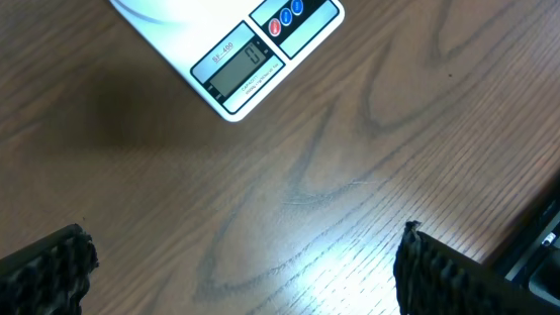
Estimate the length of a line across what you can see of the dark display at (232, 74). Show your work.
Real size ≈ 5.1 cm
Endpoints: (217, 90), (258, 49)
Size in the image = sqrt((258 - 217)^2 + (90 - 49)^2) = 58 px
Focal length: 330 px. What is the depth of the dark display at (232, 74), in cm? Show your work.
Distance = focal length * real size / size in the image = 330 * 5.1 / 58 = 29.0 cm
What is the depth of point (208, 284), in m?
0.284
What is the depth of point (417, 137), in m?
0.303
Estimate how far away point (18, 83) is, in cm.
30.3
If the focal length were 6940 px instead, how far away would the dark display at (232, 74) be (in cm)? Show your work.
Distance = focal length * real size / size in the image = 6940 * 5.1 / 58 = 610.2 cm
